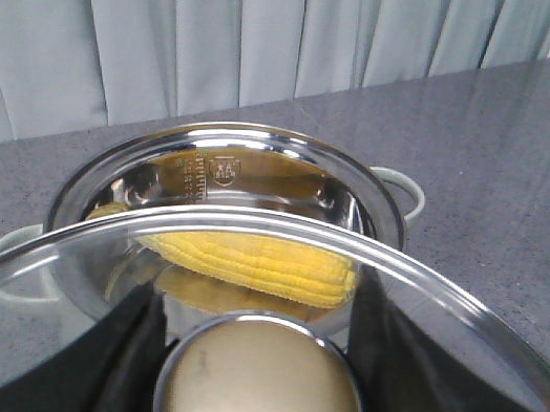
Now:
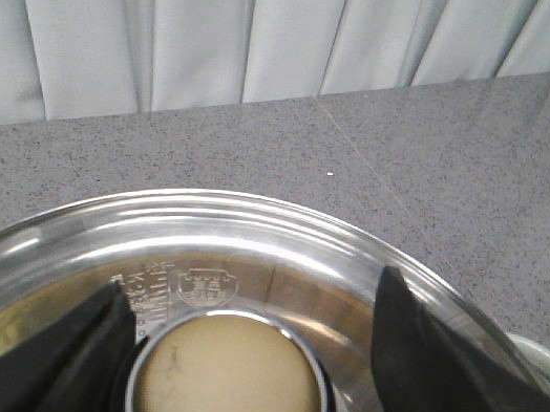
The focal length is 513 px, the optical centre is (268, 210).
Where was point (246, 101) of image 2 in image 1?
[242, 104]
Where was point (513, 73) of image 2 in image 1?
[441, 73]
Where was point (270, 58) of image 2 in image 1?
[255, 71]
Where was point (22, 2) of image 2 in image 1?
[95, 44]
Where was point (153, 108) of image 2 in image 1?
[178, 113]
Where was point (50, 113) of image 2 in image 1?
[111, 118]
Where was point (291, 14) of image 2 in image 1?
[266, 39]
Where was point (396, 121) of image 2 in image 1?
[350, 108]
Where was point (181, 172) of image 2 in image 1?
hidden
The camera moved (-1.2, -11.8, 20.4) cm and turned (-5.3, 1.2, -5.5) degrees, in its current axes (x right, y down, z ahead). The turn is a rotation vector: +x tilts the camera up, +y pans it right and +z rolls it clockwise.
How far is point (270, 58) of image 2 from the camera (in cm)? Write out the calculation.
In image 1: (255, 71)
Lens distortion: small
With the camera's turn undone = (255, 71) rotated by (5.3, -1.2, 5.5) degrees = (260, 17)
Shift in y = 17 - 58 = -41 px
Pixels from centre = 17 - 210 = -193 px
Depth = (focal length · move down - pixels from centre · move ahead) / shift = (513 · (-11.8) - (-193) · 20.4) / (-41) = (-6053.4 - (-3937.2)) / (-41) = -2116.2 / (-41) = 51.6 cm
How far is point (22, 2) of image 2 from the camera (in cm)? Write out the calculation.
In image 1: (95, 44)
Lens distortion: small
With the camera's turn undone = (95, 44) rotated by (5.3, -1.2, 5.5) degrees = (96, -29)
Shift in x = 96 - 22 = 74 px
Pixels from centre = 96 - 268 = -172 px
Depth = (focal length · move right - pixels from centre · move ahead) / shift = (513 · (-1.2) - (-172) · 20.4) / 74 = (-615.6 - (-3508.8)) / 74 = 2893.2 / 74 = 39.1 cm
